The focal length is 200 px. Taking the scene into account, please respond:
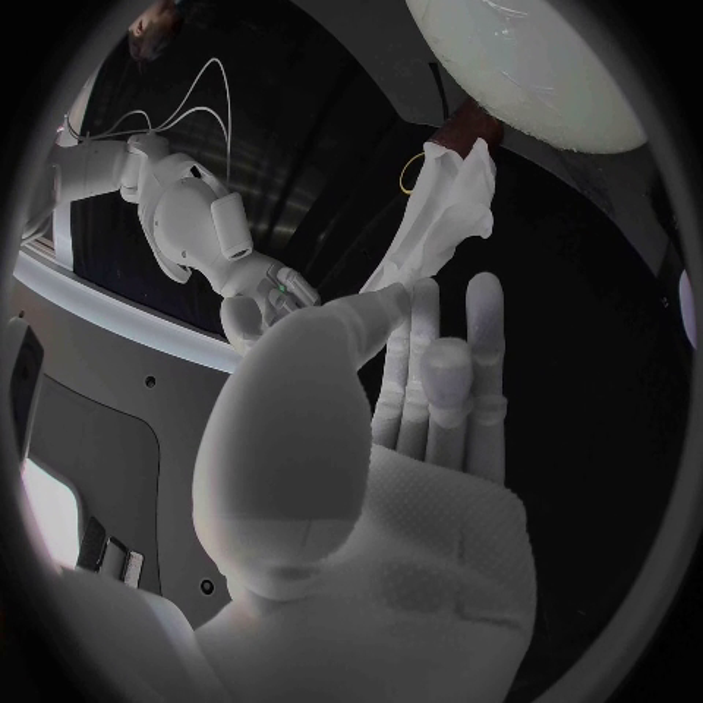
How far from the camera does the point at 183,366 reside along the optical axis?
103.0cm

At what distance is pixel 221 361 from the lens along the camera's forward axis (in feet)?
4.147
